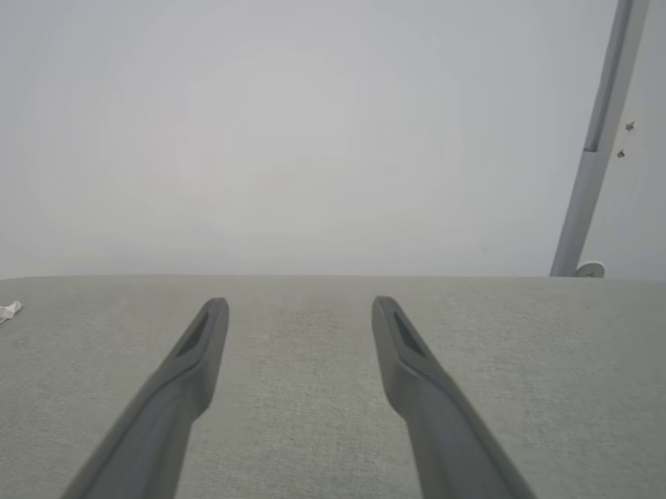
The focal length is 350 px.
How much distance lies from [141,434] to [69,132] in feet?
2.163

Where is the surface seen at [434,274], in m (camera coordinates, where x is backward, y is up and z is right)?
(-0.603, -0.041, 0.163)

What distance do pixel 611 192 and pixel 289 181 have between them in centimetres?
50.1

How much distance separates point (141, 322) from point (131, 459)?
1.186ft

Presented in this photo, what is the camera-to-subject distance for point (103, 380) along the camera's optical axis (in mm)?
297

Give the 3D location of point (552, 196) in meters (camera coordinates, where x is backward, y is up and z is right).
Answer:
(-0.537, 0.076, 0.309)

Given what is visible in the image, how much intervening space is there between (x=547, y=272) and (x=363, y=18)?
461mm

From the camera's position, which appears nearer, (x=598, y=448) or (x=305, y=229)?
(x=598, y=448)

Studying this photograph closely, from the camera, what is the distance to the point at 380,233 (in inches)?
22.87

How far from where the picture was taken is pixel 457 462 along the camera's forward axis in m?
0.064

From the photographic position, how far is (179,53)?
18.68 inches

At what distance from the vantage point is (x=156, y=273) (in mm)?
649

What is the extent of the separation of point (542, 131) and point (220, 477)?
54.0cm

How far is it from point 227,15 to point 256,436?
49.5cm

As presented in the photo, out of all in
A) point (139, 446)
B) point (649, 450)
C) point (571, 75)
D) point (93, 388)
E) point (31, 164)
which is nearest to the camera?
point (139, 446)

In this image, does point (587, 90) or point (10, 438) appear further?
point (587, 90)

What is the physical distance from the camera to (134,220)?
0.603 meters

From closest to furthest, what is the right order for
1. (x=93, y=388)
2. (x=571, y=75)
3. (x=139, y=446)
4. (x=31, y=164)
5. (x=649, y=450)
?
(x=139, y=446) < (x=649, y=450) < (x=93, y=388) < (x=571, y=75) < (x=31, y=164)

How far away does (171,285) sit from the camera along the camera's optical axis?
0.447 meters

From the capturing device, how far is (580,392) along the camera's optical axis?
274 mm

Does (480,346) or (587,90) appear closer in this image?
(480,346)

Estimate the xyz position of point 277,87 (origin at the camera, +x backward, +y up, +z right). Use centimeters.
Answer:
(-49.1, 22.7, -7.7)

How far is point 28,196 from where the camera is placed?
0.598 meters
